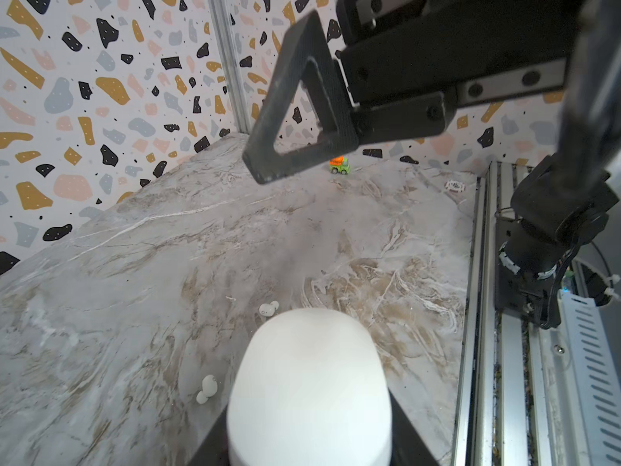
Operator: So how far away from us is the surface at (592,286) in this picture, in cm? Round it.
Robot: 37 cm
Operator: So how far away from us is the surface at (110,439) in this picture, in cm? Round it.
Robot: 26 cm
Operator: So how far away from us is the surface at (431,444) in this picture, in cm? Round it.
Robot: 25 cm
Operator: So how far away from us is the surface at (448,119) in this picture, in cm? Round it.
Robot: 13 cm
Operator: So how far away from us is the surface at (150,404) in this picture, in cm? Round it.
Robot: 29 cm
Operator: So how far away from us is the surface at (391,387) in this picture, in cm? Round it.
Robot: 29 cm
